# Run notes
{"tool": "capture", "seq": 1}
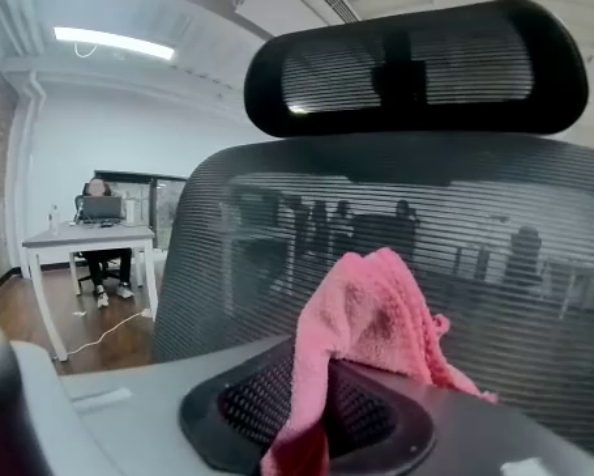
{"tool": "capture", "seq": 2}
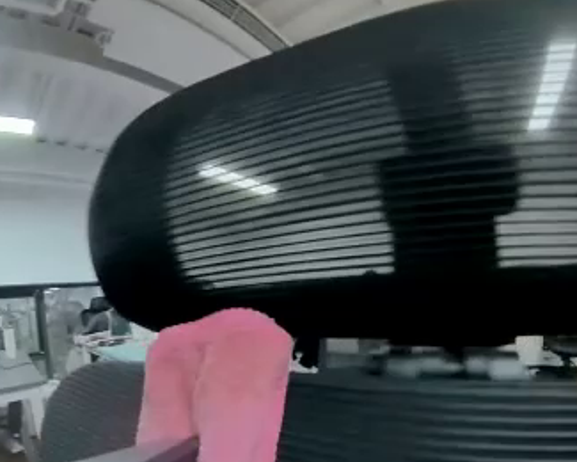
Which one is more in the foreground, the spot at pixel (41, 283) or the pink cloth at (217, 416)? pink cloth at (217, 416)
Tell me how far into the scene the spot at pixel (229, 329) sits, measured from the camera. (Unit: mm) 95
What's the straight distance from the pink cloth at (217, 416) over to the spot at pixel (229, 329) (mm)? 34
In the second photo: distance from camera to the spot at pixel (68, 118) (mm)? 2057
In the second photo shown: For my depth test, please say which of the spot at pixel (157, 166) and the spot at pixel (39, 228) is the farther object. spot at pixel (39, 228)
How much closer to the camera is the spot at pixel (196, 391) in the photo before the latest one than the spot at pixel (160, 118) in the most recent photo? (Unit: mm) 78
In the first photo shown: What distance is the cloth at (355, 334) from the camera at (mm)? 89
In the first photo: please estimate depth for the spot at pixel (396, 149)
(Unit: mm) 152
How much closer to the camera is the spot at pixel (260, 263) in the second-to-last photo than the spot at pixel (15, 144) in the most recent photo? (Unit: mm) 1692
